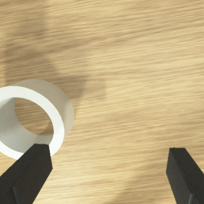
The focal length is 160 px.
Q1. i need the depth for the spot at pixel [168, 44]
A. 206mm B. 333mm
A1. A

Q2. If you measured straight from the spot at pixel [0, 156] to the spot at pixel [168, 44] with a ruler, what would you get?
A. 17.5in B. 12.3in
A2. B

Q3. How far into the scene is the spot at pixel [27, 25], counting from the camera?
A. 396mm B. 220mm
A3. B

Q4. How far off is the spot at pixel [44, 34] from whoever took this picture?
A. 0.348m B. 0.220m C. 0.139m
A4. B

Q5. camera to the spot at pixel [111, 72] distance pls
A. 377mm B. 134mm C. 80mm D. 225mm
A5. D

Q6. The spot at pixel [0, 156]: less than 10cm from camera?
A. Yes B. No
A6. B

